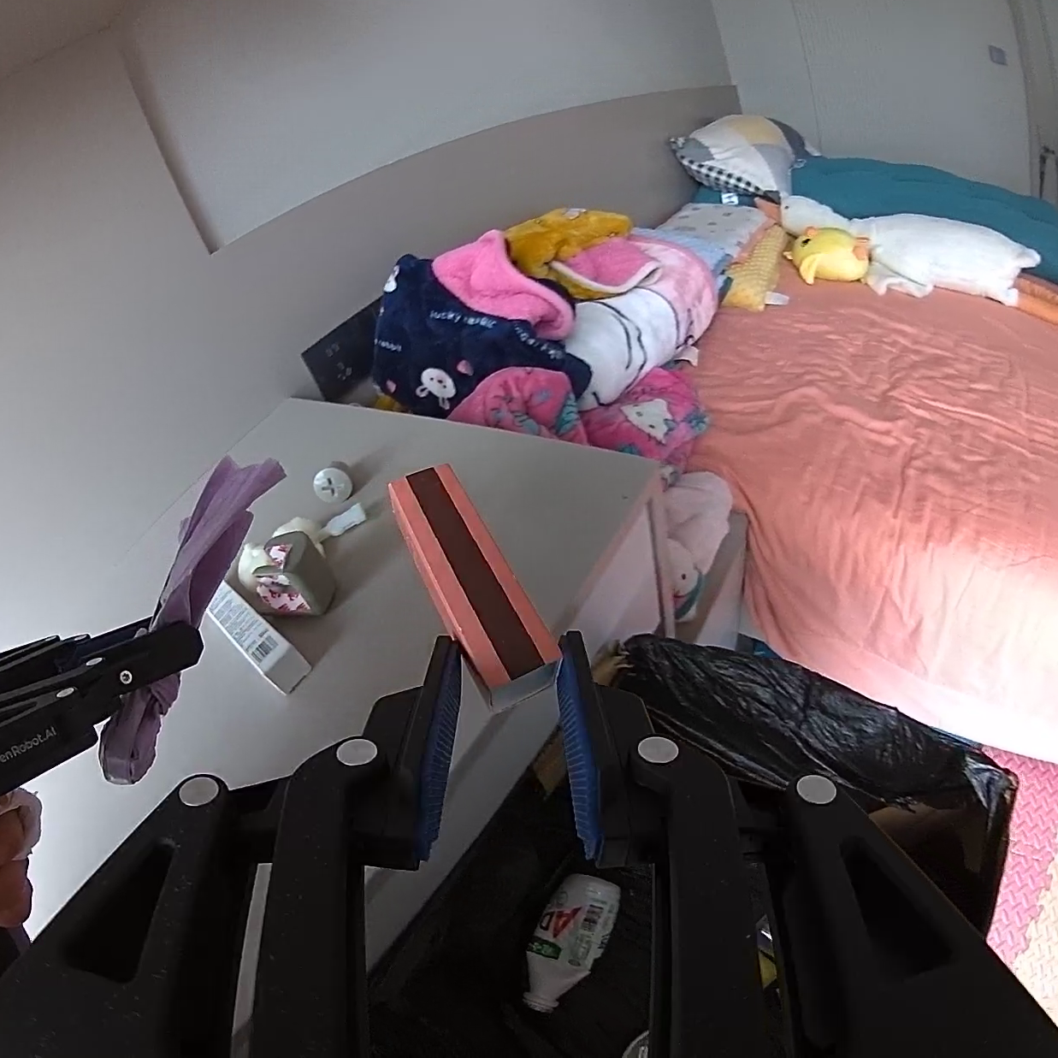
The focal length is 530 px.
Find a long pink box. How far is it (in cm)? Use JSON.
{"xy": [475, 580], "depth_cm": 12.4}
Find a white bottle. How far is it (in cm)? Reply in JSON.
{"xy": [570, 939], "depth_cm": 34.7}
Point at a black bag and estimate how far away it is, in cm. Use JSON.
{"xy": [809, 708], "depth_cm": 29.1}
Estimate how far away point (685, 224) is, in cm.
120.8
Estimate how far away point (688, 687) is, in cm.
34.0
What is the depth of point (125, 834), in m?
0.24
